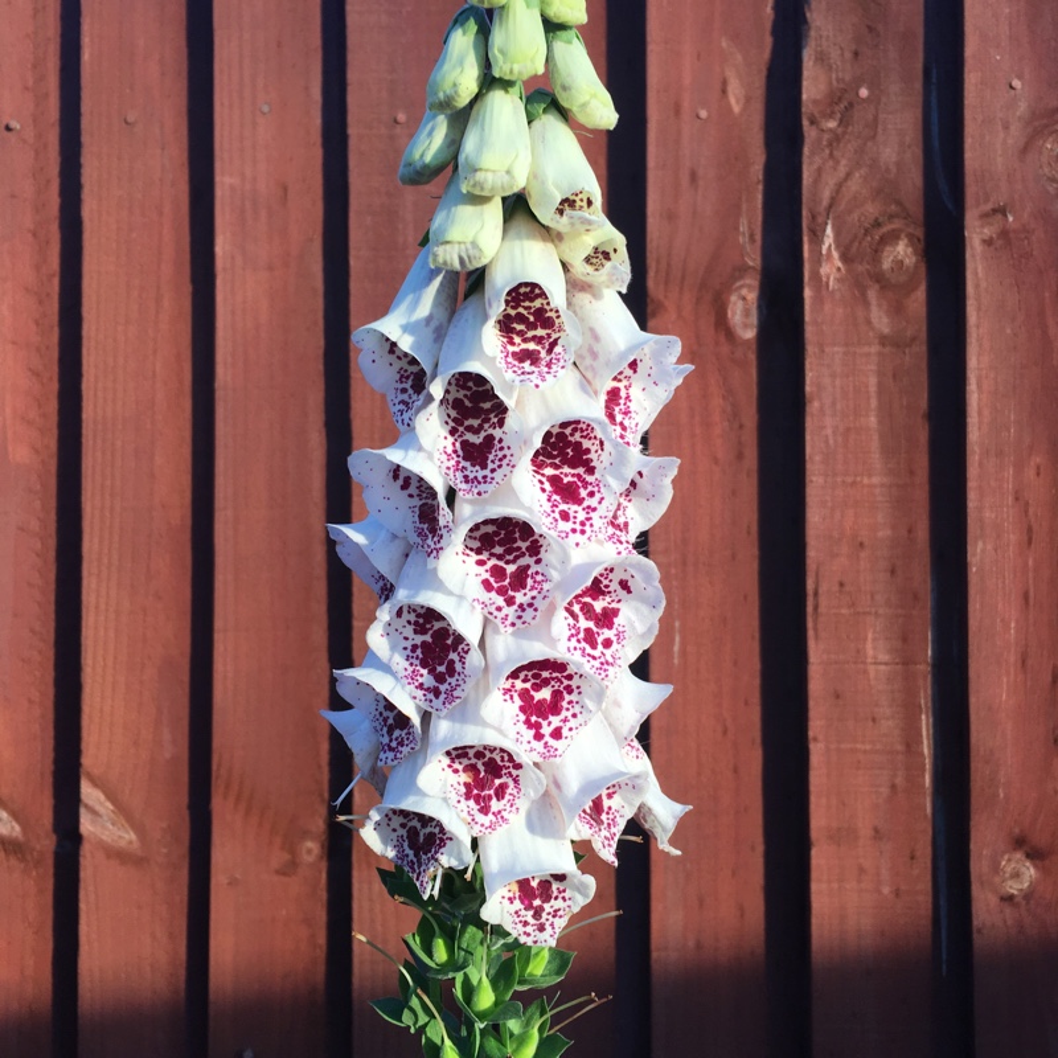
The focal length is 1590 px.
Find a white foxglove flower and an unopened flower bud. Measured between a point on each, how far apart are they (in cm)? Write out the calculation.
White foxglove flower: at (471, 409), depth ≈ 41.3 cm
Unopened flower bud: at (496, 142), depth ≈ 39.4 cm
Gap in the image plane ≈ 6.5 cm
Depth gap = 41.3 - 39.4 = 1.9 cm
Distance = √(gap in the image plane² + depth gap²) = √(6.5² + 1.9²) = 6.8 cm
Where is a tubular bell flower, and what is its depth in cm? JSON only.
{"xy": [560, 172], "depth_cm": 40.5}
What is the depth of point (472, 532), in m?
0.408
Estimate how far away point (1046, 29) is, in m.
0.613
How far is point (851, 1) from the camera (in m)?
0.618
